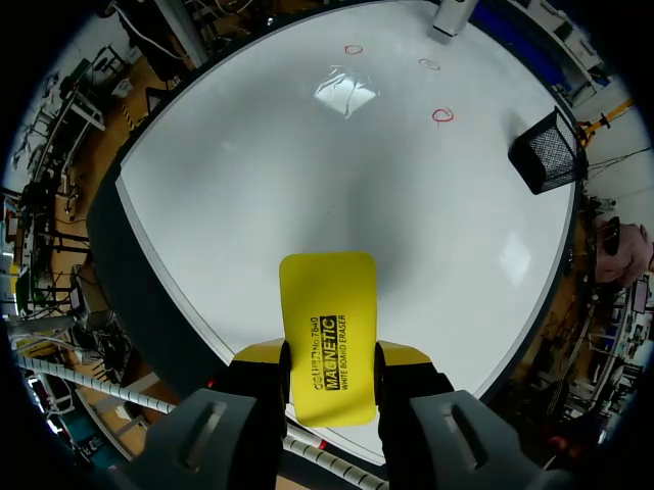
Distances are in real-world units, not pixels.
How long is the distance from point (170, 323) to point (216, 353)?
66 millimetres

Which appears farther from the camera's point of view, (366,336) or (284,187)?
(284,187)

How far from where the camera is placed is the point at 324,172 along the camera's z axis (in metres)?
0.190

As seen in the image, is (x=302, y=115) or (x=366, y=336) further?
(x=302, y=115)

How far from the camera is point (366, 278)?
0.100 metres

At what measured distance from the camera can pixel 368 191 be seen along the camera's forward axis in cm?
18.9

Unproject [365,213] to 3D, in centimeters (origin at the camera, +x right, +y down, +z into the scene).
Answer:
(2.9, -3.2, 18.7)

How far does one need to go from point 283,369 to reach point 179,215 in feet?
0.651

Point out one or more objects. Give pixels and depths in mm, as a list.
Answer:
- yellow eraser (327, 331): 95 mm

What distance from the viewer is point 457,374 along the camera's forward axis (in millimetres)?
175

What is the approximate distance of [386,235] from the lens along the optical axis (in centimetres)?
18.6

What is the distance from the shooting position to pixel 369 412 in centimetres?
9.0

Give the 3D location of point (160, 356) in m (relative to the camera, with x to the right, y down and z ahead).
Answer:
(-0.208, 0.129, 0.174)

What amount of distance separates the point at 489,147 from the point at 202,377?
0.434 meters

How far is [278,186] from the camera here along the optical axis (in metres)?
0.189

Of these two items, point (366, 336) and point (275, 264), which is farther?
point (275, 264)

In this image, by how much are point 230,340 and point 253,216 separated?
0.120 metres

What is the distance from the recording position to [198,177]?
0.623 ft
